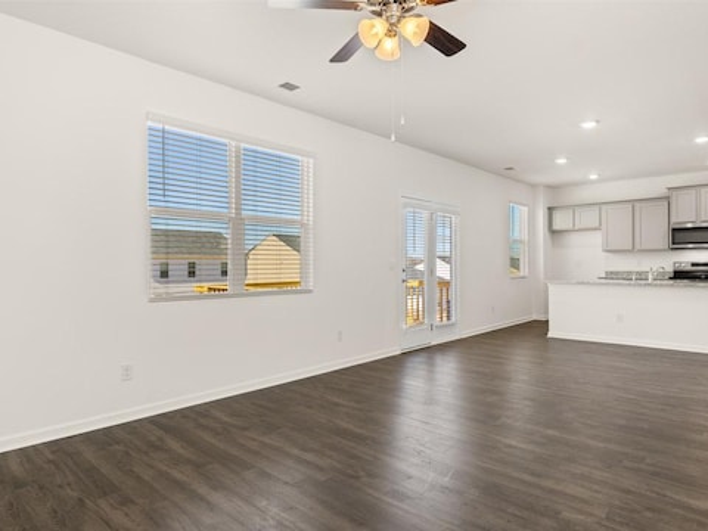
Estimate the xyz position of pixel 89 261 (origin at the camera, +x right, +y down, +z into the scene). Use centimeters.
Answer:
(-197, -3, 317)

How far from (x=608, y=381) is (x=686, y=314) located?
259 cm

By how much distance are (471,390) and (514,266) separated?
521 centimetres

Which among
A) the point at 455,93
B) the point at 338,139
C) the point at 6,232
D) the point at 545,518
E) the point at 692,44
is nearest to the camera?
the point at 545,518

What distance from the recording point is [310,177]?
4852 millimetres

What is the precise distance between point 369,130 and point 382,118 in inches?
18.7

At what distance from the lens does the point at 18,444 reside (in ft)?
9.24

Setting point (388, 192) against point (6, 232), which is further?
point (388, 192)

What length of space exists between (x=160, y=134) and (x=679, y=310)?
6.89 metres

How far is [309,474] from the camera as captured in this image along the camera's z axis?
8.49 feet

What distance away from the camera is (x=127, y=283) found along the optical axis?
11.1ft

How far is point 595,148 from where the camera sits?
21.6ft

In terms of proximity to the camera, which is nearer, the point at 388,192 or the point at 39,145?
the point at 39,145

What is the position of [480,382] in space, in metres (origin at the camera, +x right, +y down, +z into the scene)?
(1.26, 1.18, 4.64)

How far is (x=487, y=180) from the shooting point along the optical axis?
8.10 metres

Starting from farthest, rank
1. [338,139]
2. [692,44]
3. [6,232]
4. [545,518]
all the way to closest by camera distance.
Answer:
1. [338,139]
2. [692,44]
3. [6,232]
4. [545,518]

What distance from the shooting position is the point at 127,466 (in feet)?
8.56

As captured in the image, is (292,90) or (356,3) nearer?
(356,3)

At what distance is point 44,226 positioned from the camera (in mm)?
2963

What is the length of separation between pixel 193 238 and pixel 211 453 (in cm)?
184

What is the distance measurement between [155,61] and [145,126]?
0.54 m

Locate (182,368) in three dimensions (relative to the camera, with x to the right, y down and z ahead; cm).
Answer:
(-147, 88, 372)

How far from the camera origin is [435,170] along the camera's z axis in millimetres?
6820
